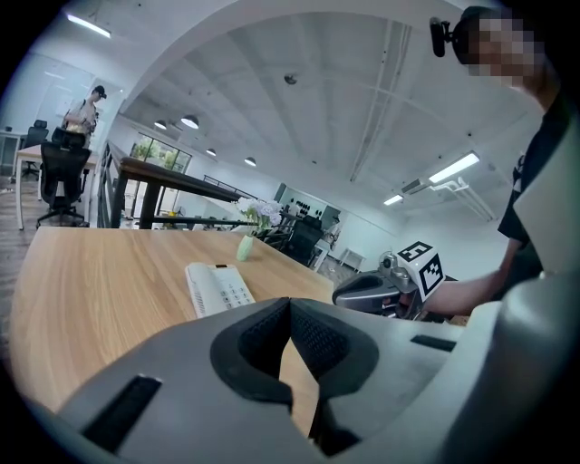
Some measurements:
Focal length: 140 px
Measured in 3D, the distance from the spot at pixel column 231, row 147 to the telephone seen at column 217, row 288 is 24 ft.
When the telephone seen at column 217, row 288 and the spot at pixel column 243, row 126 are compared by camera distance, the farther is the spot at pixel column 243, row 126.
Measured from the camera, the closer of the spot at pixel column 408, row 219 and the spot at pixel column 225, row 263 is the spot at pixel column 225, row 263.
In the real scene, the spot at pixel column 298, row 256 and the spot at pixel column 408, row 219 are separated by 17 ft, point to point.
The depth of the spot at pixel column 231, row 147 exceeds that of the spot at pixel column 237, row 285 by 17 ft.
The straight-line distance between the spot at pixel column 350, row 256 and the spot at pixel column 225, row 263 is 18 ft.
